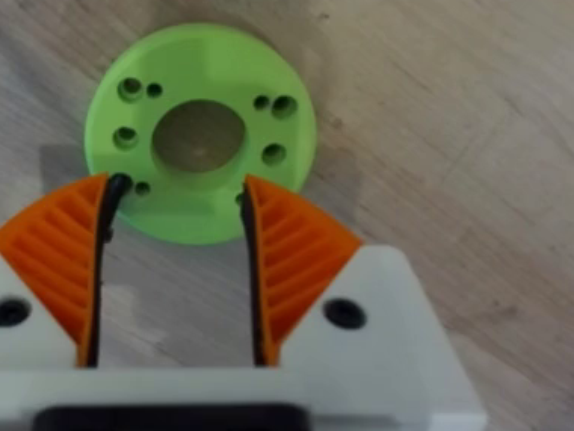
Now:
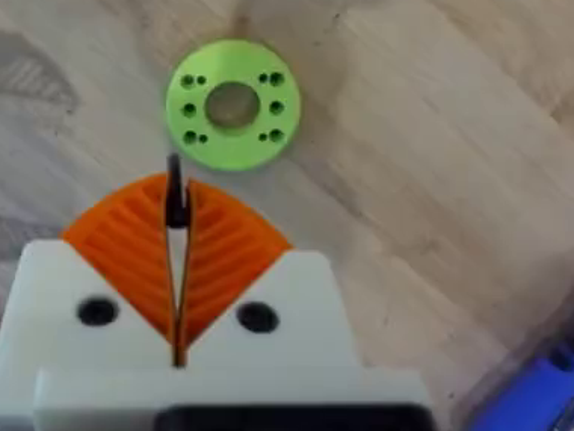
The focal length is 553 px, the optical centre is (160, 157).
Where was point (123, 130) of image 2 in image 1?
[11, 183]
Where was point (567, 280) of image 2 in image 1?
out of view
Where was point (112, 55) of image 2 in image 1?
out of view
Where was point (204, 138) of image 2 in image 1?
[145, 188]
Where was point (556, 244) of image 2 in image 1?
out of view
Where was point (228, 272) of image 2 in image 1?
on the gripper
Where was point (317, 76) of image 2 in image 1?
[329, 70]
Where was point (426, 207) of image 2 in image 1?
[502, 261]
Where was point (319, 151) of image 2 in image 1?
[335, 191]
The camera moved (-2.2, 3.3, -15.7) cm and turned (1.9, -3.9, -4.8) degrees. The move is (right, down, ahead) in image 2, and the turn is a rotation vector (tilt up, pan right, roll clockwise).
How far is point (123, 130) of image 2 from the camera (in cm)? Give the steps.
In image 1: (11, 183)
Lens distortion: small
Corrected for the turn = (11, 183) rotated by (-1.9, 3.9, 4.8) degrees = (48, 190)
Disparity in x = 48 - 123 = -75 px
Pixels from centre = 48 - 160 = -112 px
Depth = (focal length * move right - pixels from centre * move ahead) / disparity = (553 * (-2.2) - (-112) * (-15.7)) / (-75) = (-1216.6 - 1758.4) / (-75) = -2975 / (-75) = 39.7 cm
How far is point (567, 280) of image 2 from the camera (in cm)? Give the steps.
In image 1: out of view, so can't triangulate
Estimated depth: about 41.4 cm
